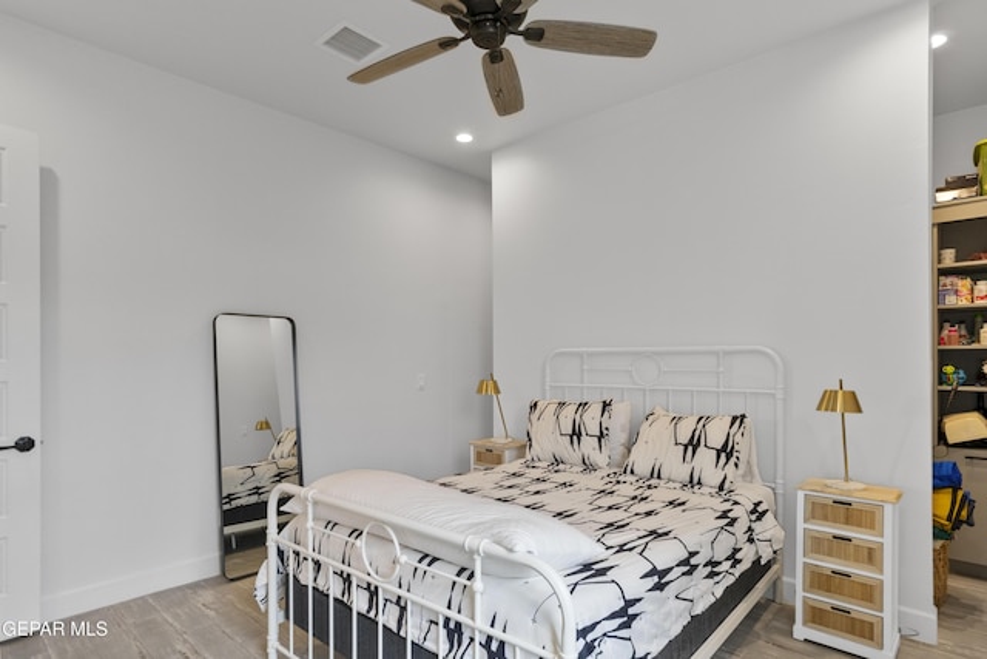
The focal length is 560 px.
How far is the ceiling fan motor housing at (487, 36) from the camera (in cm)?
179.6
